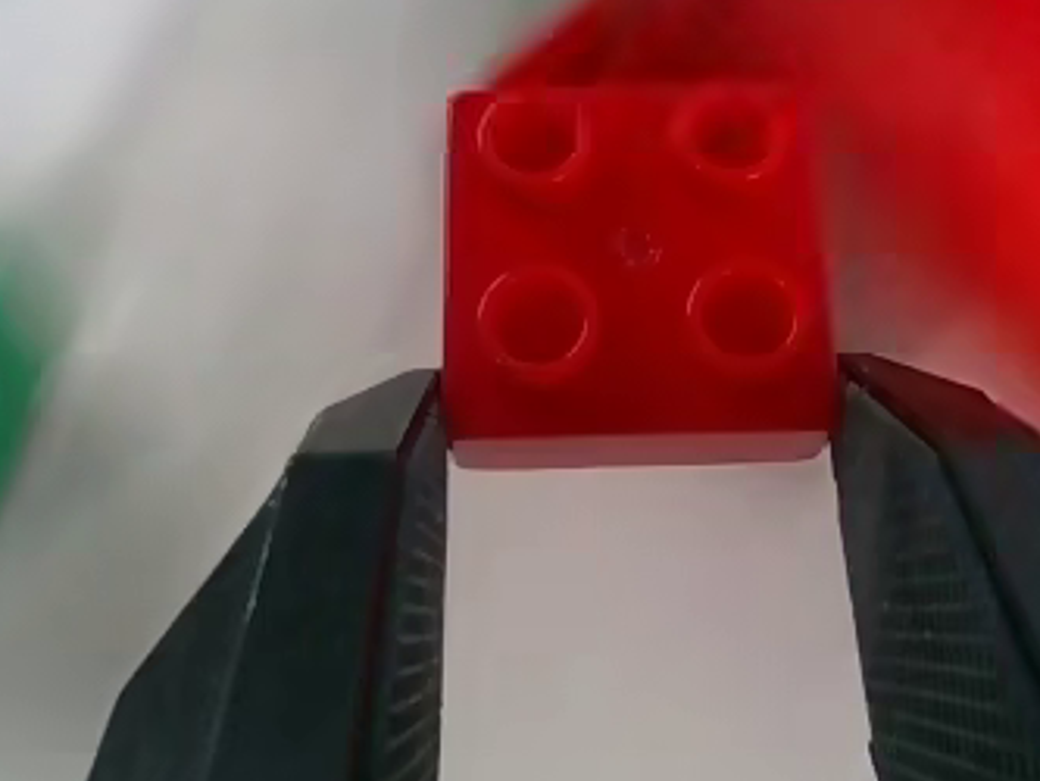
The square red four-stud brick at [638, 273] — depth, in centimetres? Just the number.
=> 9.7
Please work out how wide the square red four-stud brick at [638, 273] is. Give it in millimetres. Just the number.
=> 30
